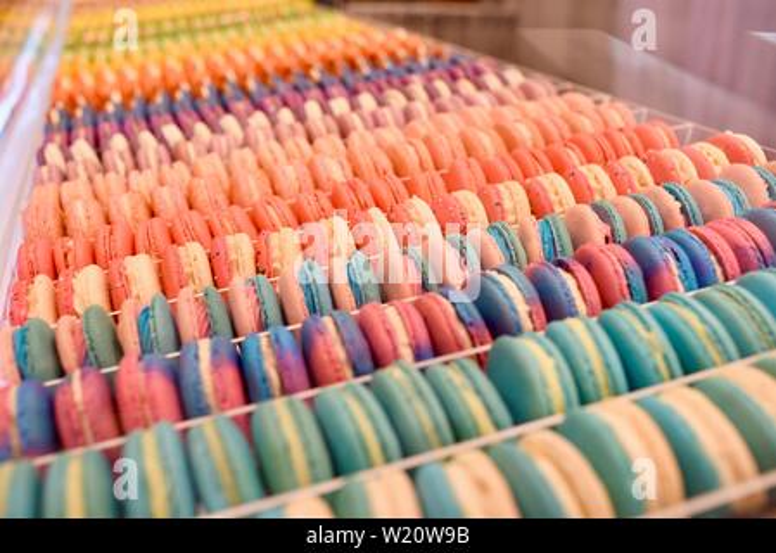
which nearer the row of macarons at pixel (327, 108) or the teal macaron at pixel (685, 448) - the teal macaron
depth to the surface at (308, 448) - 340 millimetres
farther object (the surface at (187, 393) | the surface at (28, 294)) - the surface at (28, 294)
closer: the macaron at pixel (704, 444) or the surface at (583, 71) - the macaron at pixel (704, 444)
the macaron at pixel (704, 444) / the row of macarons at pixel (327, 108) distance - 418 millimetres
